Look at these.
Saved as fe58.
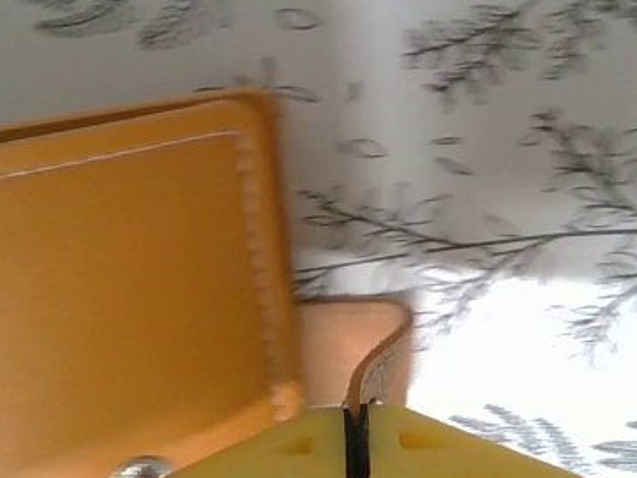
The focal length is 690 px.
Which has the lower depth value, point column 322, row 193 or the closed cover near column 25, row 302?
the closed cover near column 25, row 302
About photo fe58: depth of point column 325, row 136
approx. 113 mm
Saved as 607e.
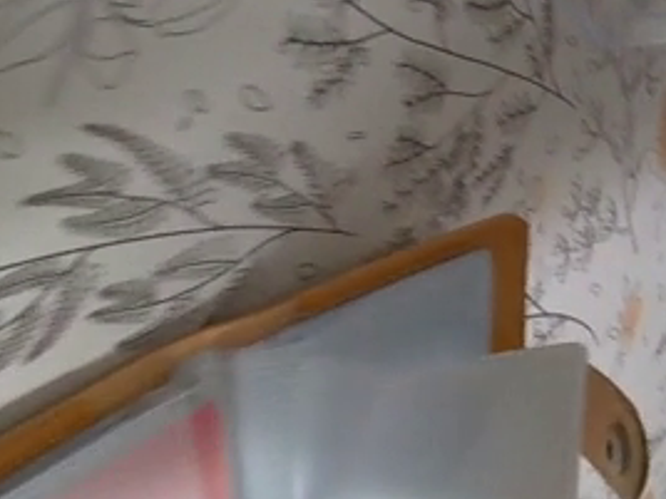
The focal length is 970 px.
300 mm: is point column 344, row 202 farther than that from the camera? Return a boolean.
false
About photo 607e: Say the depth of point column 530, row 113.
approx. 235 mm
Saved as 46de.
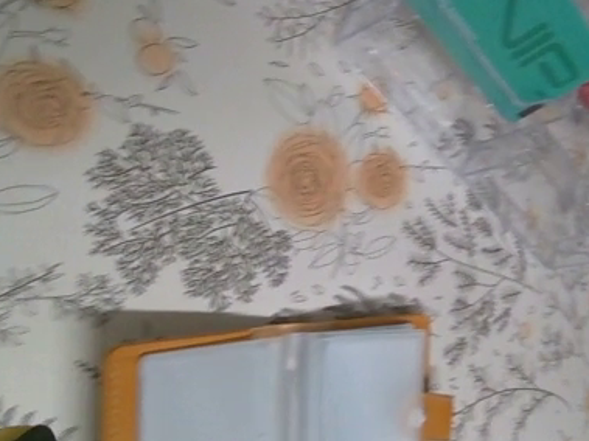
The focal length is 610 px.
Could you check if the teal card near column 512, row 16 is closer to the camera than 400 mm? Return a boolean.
true
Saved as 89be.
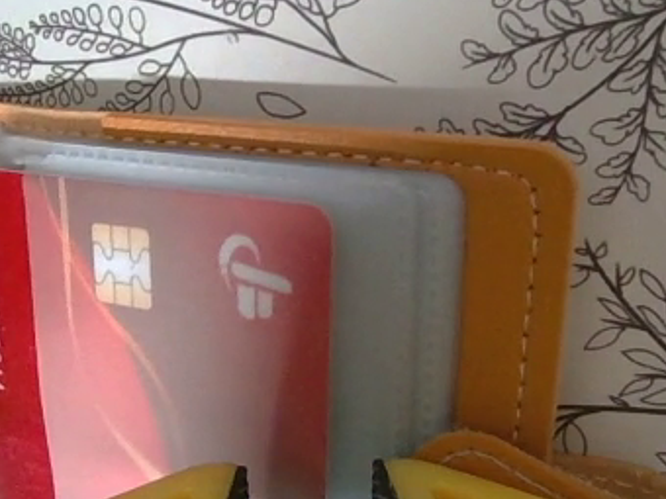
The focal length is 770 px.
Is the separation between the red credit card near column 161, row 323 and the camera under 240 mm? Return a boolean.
true
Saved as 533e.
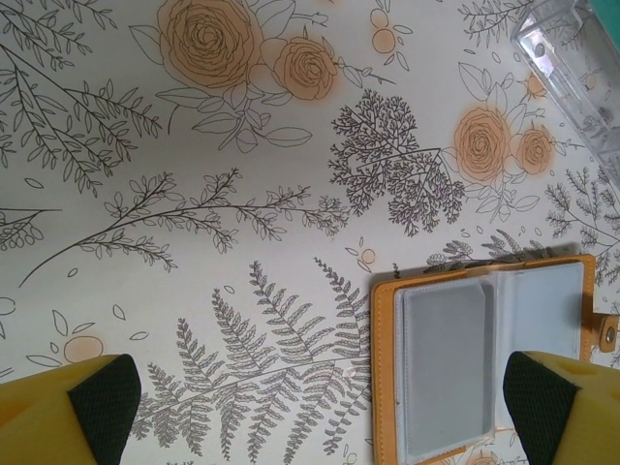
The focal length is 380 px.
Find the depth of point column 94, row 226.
approx. 139 mm
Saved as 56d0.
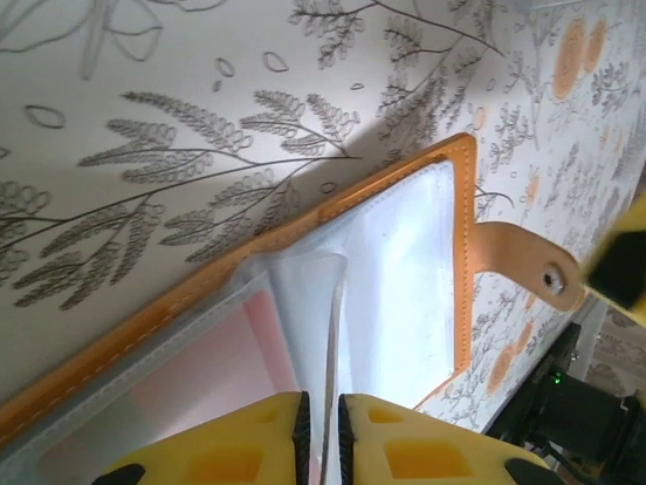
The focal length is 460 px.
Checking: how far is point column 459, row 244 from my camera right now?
approx. 163 mm
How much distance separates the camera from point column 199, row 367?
approx. 99 mm
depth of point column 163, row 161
approx. 86 mm
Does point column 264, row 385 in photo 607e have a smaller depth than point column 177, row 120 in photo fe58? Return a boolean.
false
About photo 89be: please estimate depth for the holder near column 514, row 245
approx. 88 mm
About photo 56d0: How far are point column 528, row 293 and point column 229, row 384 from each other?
approx. 261 mm
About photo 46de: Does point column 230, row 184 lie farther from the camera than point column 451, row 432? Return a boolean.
false
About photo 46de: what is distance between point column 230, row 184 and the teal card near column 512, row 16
approx. 141 mm
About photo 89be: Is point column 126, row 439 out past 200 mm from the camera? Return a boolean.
false
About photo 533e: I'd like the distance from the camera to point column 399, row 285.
approx. 187 mm
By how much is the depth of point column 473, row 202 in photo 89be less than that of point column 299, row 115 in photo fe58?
25 mm
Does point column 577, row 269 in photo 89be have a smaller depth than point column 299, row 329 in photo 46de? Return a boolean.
true
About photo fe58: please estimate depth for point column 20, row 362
approx. 94 mm
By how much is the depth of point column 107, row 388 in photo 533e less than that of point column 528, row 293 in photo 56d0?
231 mm
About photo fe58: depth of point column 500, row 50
approx. 102 mm
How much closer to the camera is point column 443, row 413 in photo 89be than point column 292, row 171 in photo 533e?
72 mm
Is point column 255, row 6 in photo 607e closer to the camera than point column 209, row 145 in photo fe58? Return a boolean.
false
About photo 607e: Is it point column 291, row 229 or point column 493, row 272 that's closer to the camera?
point column 291, row 229
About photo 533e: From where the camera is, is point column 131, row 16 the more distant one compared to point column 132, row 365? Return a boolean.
true
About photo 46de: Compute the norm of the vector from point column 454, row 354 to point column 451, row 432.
approx. 40 mm
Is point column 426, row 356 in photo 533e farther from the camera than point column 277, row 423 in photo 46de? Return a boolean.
false
